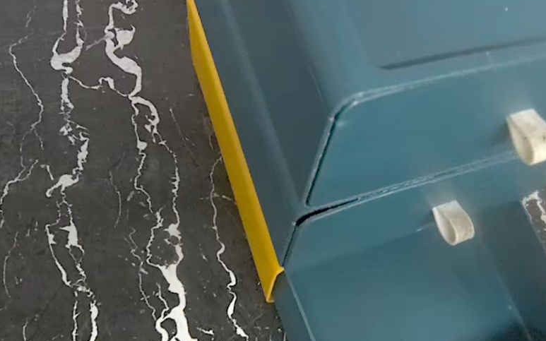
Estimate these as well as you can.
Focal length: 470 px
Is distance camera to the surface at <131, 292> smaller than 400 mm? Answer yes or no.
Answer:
Yes.
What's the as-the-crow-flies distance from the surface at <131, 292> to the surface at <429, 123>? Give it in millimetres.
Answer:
239 mm.
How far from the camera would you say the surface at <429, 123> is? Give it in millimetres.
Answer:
170 mm.
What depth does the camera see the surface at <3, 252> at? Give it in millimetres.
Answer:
335 mm.
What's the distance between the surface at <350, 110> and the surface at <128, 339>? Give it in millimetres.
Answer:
236 mm.
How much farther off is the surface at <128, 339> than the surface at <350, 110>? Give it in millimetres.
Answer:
167 mm.
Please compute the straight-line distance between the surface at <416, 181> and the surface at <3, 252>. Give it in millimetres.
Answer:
271 mm.
